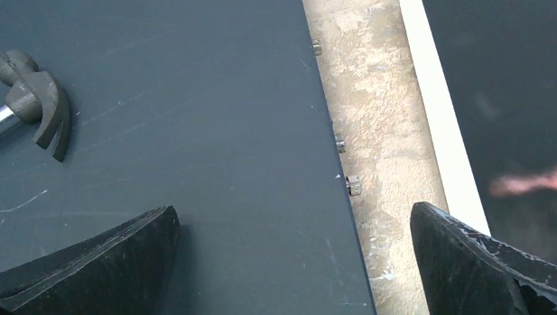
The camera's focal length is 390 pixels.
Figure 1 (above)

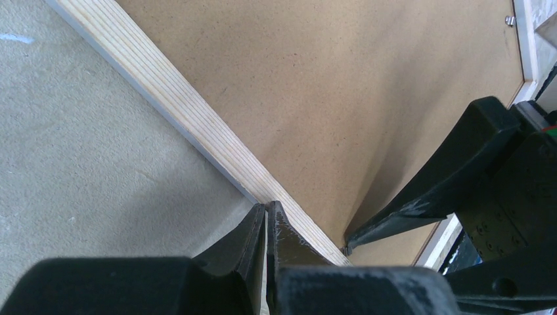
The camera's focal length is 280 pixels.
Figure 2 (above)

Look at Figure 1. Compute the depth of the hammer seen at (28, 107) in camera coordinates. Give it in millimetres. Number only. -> 187
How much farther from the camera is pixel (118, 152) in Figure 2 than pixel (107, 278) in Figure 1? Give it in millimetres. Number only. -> 20
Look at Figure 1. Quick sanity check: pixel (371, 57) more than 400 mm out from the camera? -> No.
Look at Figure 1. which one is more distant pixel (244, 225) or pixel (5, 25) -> pixel (5, 25)
